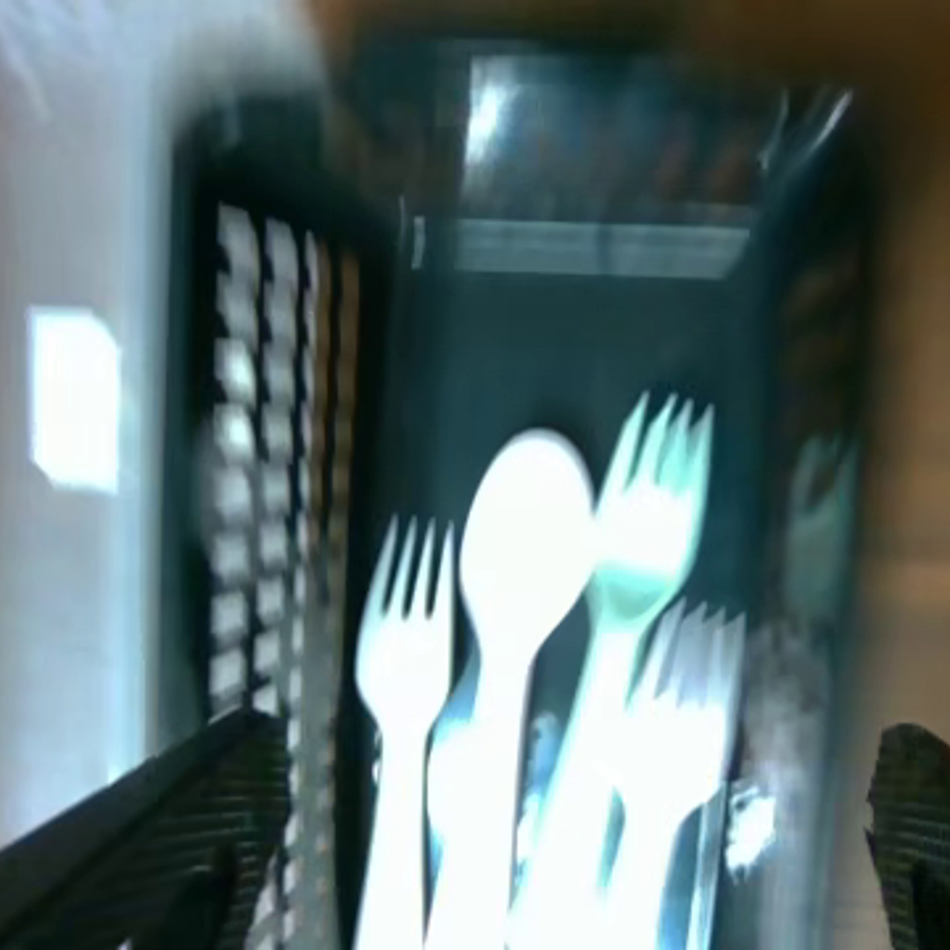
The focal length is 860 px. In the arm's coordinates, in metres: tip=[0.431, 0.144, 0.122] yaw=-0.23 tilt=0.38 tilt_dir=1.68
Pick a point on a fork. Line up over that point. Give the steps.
Fork: at (671, 750)
Where the gripper would land: (639, 570)
Offset right in the picture ≈ 0.009 m
Offset up in the picture ≈ -0.047 m
Picture right, in the arm's axes = (cos(yaw), sin(yaw)) = (cos(-0.23), sin(-0.23)) = (0.974, -0.228)
Picture up, in the arm's axes = (-sin(yaw), cos(yaw)) = (0.228, 0.974)
Move = offset right × picture right + offset up × picture up = 0.009 × (0.974, -0.228) + (-0.047) × (0.228, 0.974) = (-0.002, -0.048) m
Target = tip + move = (0.431, 0.144) + (-0.002, -0.048) = (0.429, 0.096) m
Distance to move = √((-0.002)² + (-0.048)²) = 0.048 m
Already lined up (within 0.02 m)? 0.048 ≥ 0.02, so no
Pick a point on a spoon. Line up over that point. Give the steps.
Spoon: at (531, 544)
Where the gripper would land: (639, 570)
Offset right in the picture ≈ -0.027 m
Offset up in the picture ≈ 0.007 m
Picture right, in the arm's axes = (cos(yaw), sin(yaw)) = (cos(-0.23), sin(-0.23)) = (0.974, -0.228)
Picture up, in the arm's axes = (-sin(yaw), cos(yaw)) = (0.228, 0.974)
Move = offset right × picture right + offset up × picture up = -0.027 × (0.974, -0.228) + 0.007 × (0.228, 0.974) = (-0.025, 0.013) m
Target = tip + move = (0.431, 0.144) + (-0.025, 0.013) = (0.406, 0.157) m
Distance to move = √((-0.025)² + 0.013²) = 0.028 m
Already lined up (within 0.02 m)? 0.028 ≥ 0.02, so no
